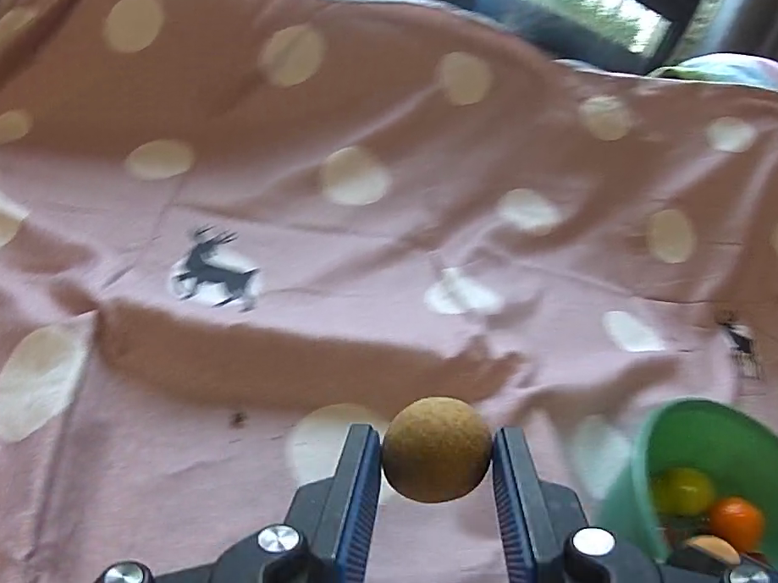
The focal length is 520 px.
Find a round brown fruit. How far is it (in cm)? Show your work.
Pixel: (436, 448)
Opposite edges: (437, 397), (437, 503)
Size in the image = 503 - 397 = 106 px
Actual size ~ 2.5 cm
Depth = focal length * actual size / size in the image = 520 * 2.5 / 106 = 12.3 cm
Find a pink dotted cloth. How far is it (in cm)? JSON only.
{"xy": [119, 283], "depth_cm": 27.7}
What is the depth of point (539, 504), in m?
0.09
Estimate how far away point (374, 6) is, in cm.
51.8
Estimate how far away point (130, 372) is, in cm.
25.7
